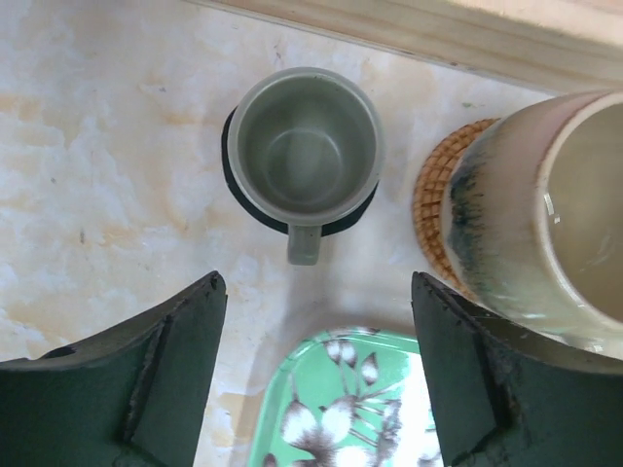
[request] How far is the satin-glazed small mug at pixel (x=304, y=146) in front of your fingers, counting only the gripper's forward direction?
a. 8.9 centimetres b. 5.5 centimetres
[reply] a
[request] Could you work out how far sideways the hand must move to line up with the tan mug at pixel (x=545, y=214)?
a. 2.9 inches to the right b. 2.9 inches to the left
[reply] a
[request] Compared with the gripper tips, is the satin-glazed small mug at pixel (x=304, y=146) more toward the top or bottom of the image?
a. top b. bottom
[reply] a
